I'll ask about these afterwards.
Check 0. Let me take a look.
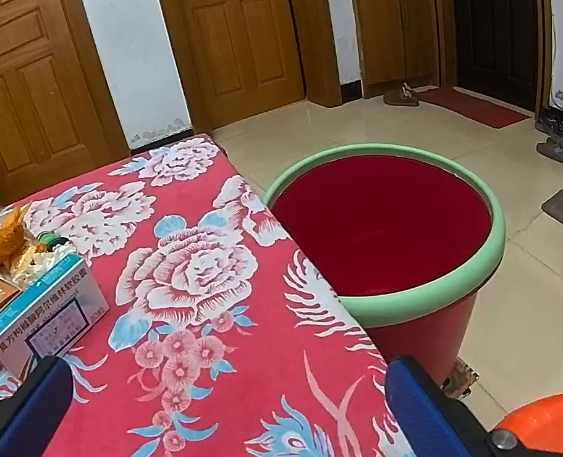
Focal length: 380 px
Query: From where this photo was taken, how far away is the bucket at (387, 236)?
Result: Its depth is about 19.0 inches.
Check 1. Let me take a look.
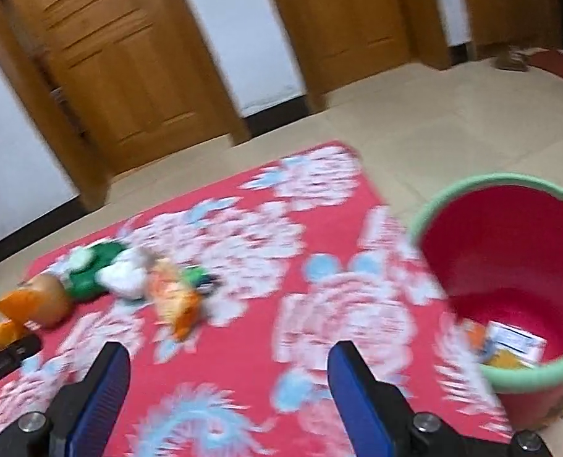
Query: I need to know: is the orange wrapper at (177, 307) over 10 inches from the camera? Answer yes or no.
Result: Yes.
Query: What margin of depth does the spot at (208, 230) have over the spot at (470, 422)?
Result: 10.0 inches behind.
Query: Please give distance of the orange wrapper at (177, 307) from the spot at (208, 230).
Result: My estimate is 5.8 inches.
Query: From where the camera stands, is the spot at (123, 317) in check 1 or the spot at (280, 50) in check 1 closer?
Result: It's the spot at (123, 317) in check 1.
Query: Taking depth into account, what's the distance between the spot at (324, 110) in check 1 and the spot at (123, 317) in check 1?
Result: It comes to 71.8 inches.
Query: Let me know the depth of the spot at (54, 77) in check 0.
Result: The camera is 64.4 inches from the spot at (54, 77) in check 0.
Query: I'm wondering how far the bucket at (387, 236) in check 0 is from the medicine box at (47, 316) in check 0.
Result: Approximately 15.8 inches.
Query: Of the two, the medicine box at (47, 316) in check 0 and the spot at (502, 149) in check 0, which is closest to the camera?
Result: The nearer one is the medicine box at (47, 316) in check 0.
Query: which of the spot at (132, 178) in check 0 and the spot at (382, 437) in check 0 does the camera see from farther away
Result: Looks like the spot at (132, 178) in check 0.
